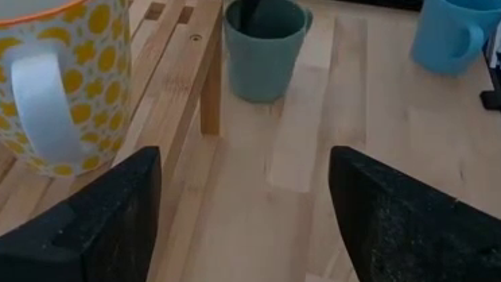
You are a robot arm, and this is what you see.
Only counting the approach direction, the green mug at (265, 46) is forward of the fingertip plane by 13 in.
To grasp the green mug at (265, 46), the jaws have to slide right.
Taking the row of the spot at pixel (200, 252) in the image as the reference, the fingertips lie above it.
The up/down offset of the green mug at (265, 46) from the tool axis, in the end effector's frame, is 2 in down.
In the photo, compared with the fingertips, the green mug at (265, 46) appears higher.
